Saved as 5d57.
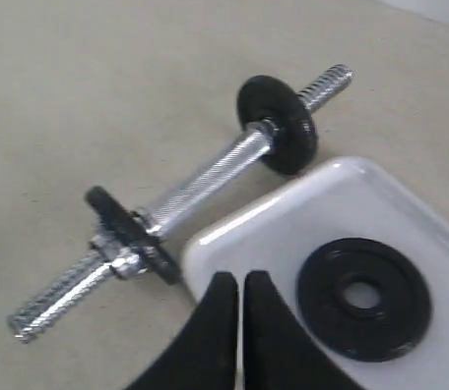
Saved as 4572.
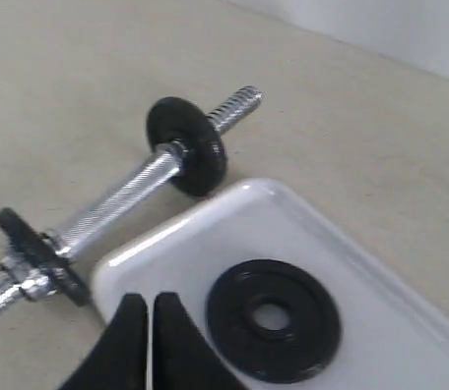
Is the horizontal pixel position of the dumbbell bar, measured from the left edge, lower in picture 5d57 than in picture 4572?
no
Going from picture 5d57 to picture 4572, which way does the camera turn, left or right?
right
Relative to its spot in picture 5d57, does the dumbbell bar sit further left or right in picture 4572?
left
